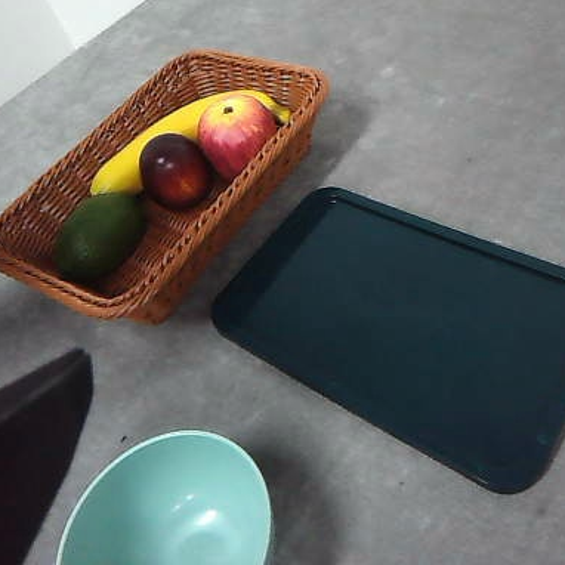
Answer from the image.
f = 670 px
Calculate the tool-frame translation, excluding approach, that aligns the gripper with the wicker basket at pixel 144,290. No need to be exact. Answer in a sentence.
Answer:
To center the wicker basket at pixel 144,290 on the tool axis, the gripper moves 14 cm to the left and 16 cm down.
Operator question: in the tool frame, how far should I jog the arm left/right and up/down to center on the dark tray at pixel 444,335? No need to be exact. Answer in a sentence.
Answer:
To line the gripper up with the dark tray at pixel 444,335 in its own frame, it should move 8 cm to the right and 18 cm down.
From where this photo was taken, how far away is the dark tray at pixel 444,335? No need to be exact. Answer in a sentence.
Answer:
The dark tray at pixel 444,335 lies at roughly 47 cm from the camera.
